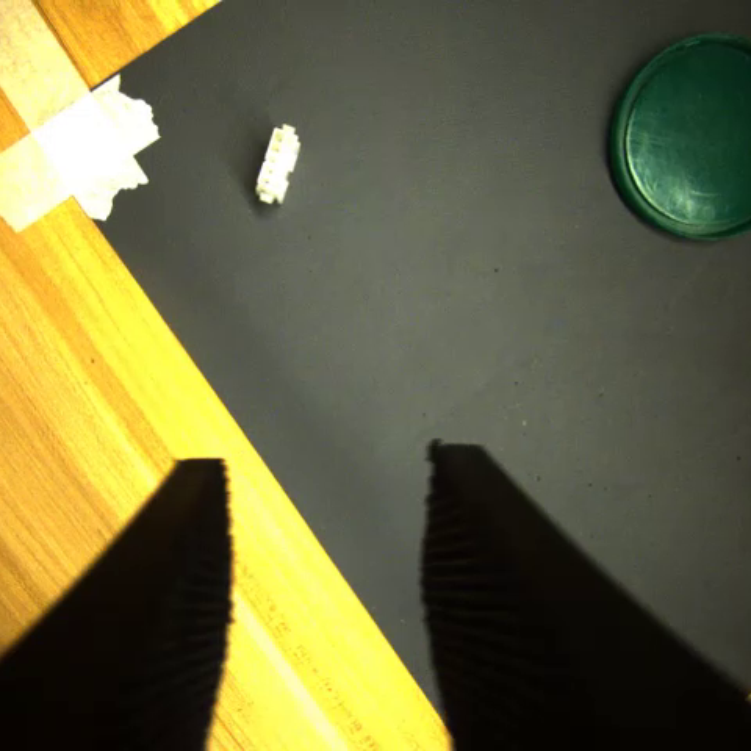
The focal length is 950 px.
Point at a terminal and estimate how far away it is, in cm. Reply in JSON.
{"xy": [277, 163], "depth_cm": 35.6}
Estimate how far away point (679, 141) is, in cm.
39.0
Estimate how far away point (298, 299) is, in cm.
38.3
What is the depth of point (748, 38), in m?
0.394
